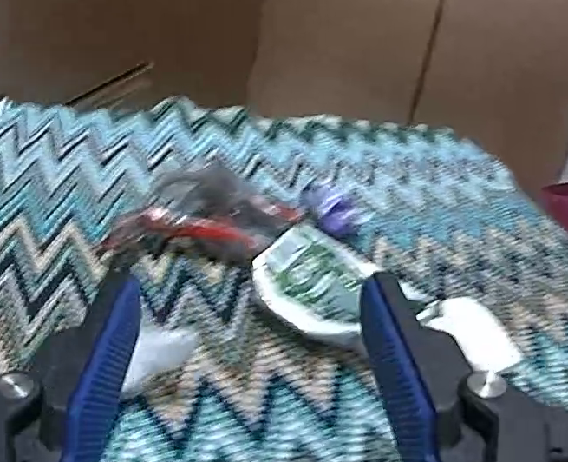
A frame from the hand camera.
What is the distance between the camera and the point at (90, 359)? 8.7 cm
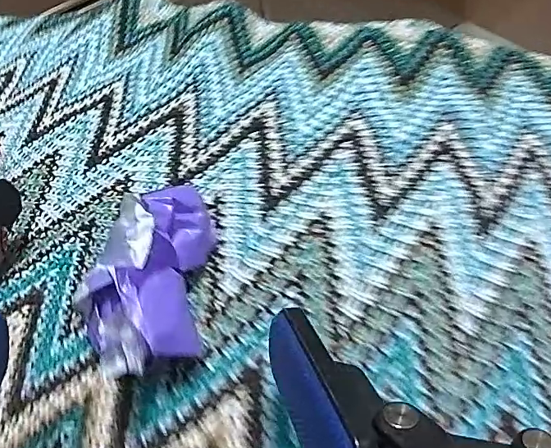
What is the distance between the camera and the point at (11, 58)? 28.7 cm
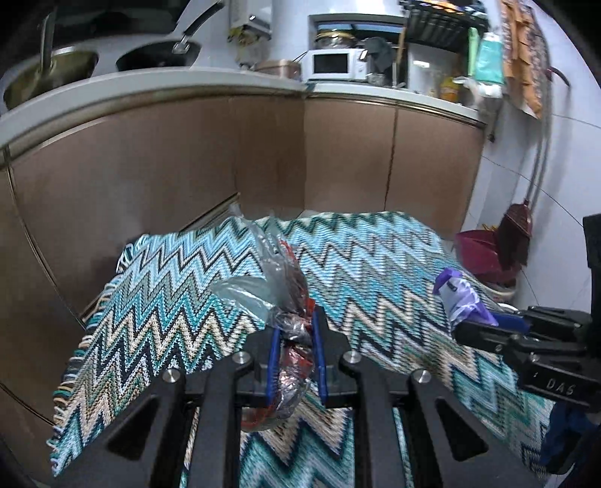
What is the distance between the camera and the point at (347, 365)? 7.5 cm
